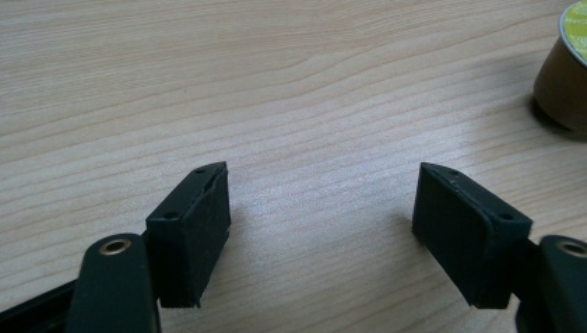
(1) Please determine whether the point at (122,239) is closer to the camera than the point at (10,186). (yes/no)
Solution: Yes.
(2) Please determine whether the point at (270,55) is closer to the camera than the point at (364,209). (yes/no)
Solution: No.
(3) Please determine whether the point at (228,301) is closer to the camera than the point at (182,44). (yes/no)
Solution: Yes.
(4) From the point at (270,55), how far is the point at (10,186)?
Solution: 4.7 inches.
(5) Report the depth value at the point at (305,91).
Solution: 5.4 inches.
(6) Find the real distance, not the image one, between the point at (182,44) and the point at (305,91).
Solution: 2.7 inches.
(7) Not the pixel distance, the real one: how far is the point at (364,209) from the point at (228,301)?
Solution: 2.2 inches.
